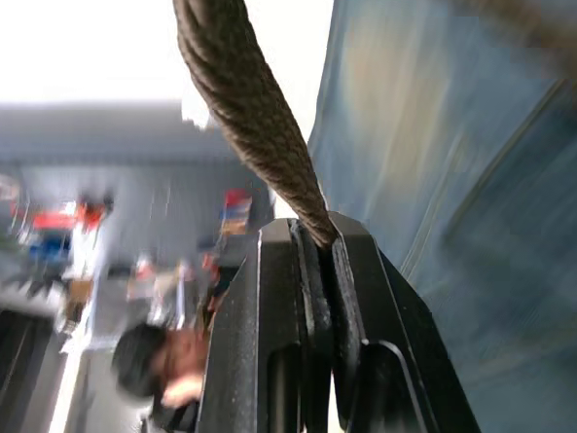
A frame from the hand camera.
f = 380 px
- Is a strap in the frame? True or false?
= True.
